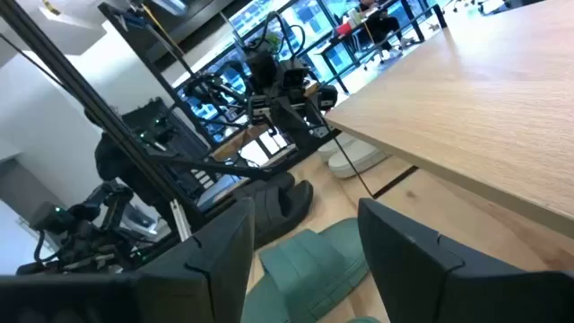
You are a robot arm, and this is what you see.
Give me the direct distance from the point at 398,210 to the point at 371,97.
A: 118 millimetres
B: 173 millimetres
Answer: B
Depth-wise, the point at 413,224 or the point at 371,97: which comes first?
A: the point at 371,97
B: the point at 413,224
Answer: B
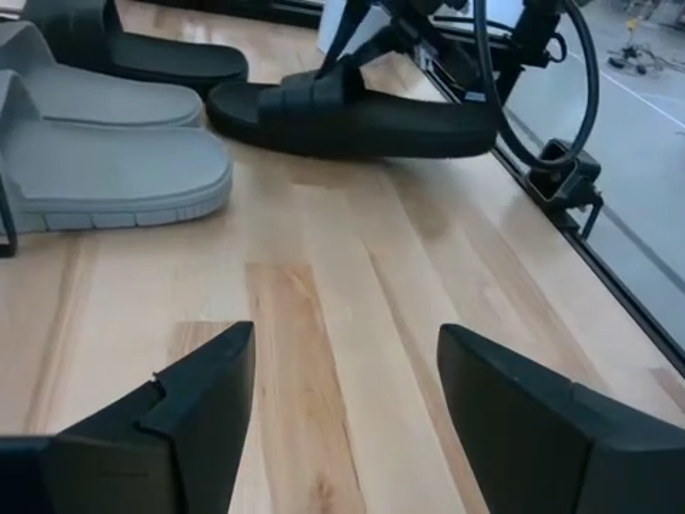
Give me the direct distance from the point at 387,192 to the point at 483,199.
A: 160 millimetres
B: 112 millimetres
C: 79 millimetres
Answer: C
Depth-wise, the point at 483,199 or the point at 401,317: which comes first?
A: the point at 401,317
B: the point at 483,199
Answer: A
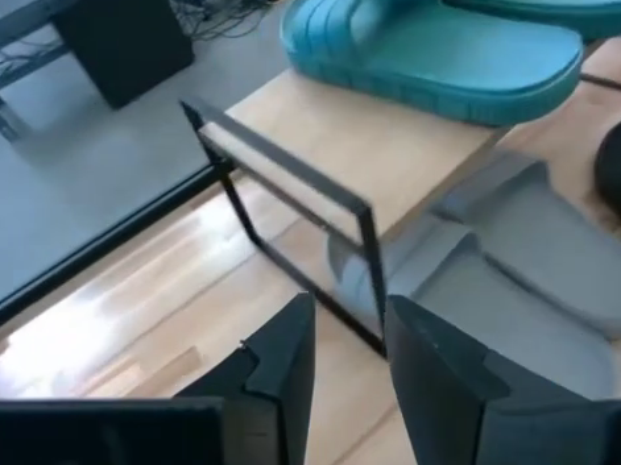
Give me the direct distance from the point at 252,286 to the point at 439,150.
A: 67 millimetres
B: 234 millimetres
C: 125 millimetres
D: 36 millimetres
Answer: B
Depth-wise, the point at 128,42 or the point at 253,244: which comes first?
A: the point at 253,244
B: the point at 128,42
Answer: A
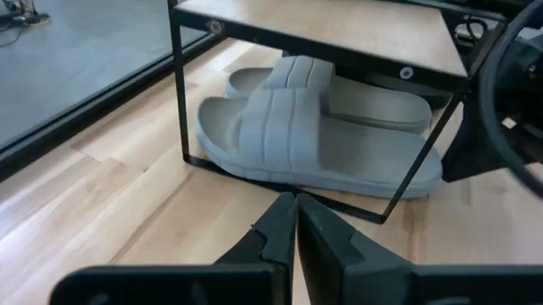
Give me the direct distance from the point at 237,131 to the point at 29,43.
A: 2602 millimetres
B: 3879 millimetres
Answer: A
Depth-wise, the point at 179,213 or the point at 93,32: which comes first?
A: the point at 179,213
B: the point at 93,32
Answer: A
